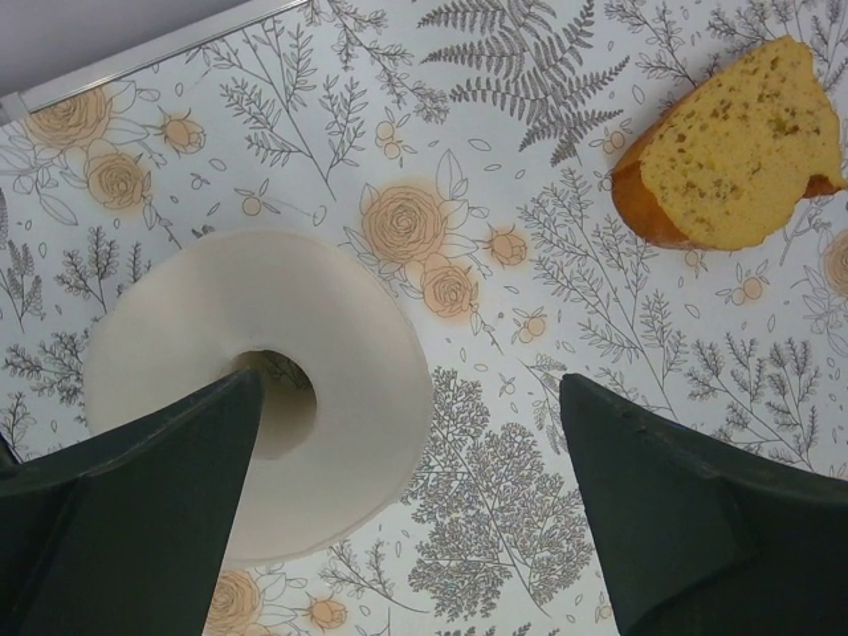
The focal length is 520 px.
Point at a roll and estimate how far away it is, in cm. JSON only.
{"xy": [274, 301], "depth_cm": 16.4}
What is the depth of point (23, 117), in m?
0.245
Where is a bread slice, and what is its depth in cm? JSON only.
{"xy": [717, 175], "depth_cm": 26.1}
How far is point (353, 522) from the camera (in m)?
0.174
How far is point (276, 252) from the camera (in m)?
0.163
